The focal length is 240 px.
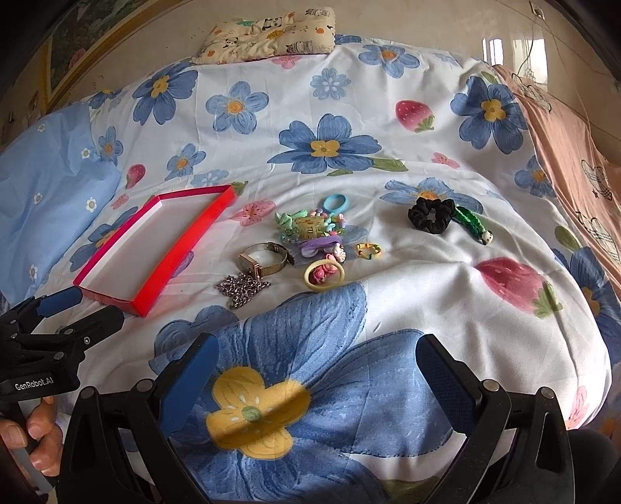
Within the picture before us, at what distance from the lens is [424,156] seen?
0.505 m

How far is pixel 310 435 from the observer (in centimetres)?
12.5

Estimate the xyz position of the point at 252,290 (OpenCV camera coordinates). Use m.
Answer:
(-0.065, 0.026, 0.242)

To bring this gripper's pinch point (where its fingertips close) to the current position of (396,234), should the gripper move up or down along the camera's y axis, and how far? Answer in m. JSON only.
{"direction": "up", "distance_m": 0.076}

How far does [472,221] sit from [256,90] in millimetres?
630

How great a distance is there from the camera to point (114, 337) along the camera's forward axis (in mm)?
196

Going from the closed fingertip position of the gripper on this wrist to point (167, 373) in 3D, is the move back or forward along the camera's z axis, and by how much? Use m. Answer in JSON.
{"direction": "back", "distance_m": 0.059}

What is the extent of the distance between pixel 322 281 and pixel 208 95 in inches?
25.98

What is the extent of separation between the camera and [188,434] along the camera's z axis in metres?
0.123

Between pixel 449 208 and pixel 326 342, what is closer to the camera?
pixel 326 342

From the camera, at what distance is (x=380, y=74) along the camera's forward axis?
1.619 feet

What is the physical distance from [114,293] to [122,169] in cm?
68.8

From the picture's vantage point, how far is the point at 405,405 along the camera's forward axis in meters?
0.135

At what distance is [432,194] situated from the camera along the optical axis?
1.209ft

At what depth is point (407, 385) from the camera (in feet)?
0.470

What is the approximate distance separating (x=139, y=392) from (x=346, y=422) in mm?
125

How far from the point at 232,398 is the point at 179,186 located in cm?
59.7

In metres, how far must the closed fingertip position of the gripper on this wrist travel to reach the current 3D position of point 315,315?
0.049

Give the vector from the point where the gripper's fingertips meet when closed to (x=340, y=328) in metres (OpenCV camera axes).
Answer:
(0.018, 0.012, 0.048)

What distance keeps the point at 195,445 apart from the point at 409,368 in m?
0.164

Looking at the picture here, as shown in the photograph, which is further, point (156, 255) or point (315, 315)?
point (156, 255)

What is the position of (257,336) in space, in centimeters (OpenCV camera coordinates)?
(-4.4, 5.4, 17.2)

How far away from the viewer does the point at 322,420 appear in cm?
13.1

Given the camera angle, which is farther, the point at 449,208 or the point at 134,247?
the point at 134,247

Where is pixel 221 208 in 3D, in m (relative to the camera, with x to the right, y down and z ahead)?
(-0.161, -0.098, 0.380)

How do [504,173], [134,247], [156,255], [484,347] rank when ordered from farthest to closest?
[504,173] > [134,247] > [156,255] > [484,347]

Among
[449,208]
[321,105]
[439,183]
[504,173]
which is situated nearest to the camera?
[449,208]
